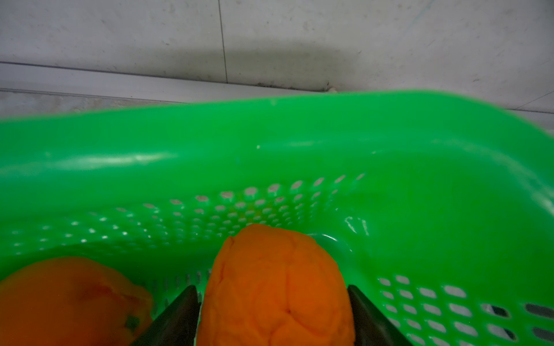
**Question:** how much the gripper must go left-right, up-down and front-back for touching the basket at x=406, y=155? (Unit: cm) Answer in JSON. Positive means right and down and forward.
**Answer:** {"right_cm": 3.9, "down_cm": -7.0, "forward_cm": -1.0}

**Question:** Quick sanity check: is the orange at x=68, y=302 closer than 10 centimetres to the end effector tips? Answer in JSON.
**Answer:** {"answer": true}

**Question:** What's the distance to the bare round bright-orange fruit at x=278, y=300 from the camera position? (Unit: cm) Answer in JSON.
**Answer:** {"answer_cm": 6.6}

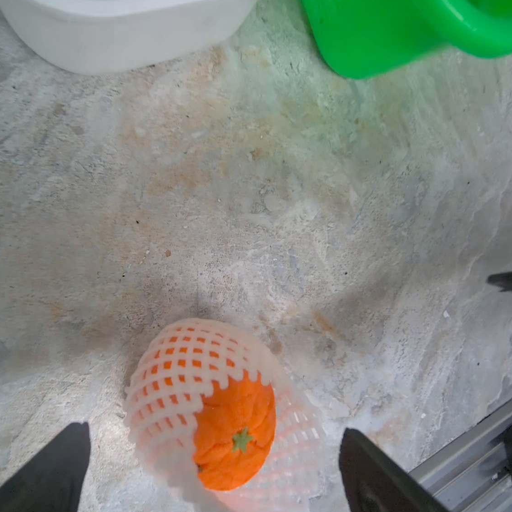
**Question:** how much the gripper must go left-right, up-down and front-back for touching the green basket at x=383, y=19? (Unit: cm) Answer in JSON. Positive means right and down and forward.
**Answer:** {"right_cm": 9.0, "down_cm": -12.2, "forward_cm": 13.9}

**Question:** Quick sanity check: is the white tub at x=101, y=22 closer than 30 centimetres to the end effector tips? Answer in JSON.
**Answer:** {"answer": true}

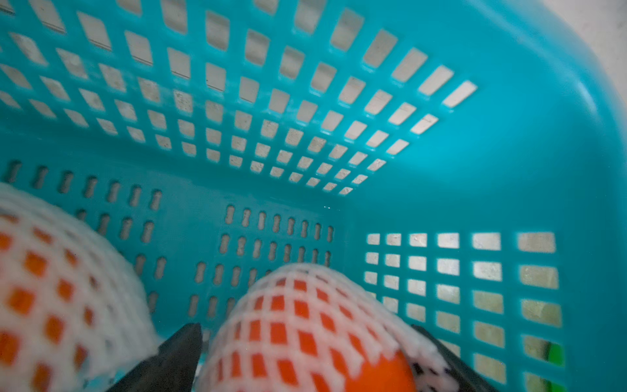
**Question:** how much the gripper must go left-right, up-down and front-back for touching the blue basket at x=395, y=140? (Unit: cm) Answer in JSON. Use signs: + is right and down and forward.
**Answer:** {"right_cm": 3.8, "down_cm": -6.9, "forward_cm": 3.1}

